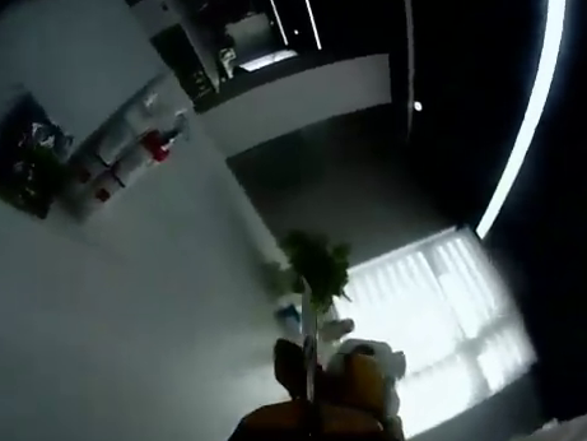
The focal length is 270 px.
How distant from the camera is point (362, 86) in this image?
2.73 m

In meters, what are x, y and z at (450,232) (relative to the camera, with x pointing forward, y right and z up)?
(2.588, 1.689, -0.062)

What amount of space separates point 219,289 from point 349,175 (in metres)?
2.86

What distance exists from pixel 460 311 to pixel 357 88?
8.494 feet

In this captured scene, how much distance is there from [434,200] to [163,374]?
3149 mm

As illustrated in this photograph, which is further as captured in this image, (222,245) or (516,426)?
(516,426)

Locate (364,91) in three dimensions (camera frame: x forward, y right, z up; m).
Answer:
(2.785, 0.766, 1.527)

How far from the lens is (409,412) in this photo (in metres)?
1.72

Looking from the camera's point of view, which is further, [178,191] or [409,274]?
[409,274]

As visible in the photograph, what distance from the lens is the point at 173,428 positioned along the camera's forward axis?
0.23m

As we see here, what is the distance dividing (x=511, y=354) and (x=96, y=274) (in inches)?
116.68

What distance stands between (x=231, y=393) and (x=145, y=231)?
12.84 inches

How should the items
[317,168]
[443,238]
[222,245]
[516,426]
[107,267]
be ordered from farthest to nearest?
[317,168] > [443,238] > [516,426] > [222,245] > [107,267]

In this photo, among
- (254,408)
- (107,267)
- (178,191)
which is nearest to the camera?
(107,267)

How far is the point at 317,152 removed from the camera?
3.54 meters

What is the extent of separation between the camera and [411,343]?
207.8cm

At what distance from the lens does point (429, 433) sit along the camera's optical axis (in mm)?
1544

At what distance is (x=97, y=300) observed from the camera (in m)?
0.24

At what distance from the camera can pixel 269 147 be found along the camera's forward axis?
378.7 centimetres

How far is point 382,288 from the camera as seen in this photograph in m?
2.44

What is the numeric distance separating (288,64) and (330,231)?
77.79 inches

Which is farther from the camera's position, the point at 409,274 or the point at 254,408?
the point at 409,274

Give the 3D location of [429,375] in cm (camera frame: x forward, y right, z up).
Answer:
(186.4, 120.7, -131.4)
